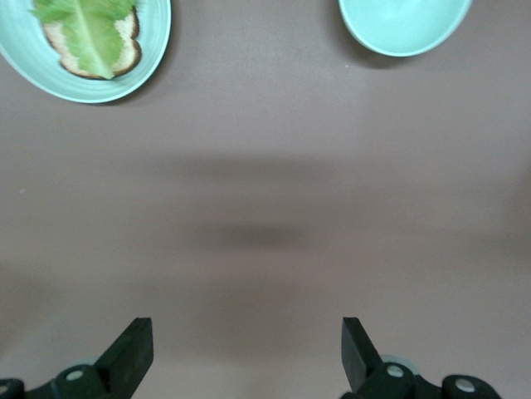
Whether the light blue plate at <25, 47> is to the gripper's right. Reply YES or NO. NO
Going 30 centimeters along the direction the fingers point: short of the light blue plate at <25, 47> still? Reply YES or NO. NO
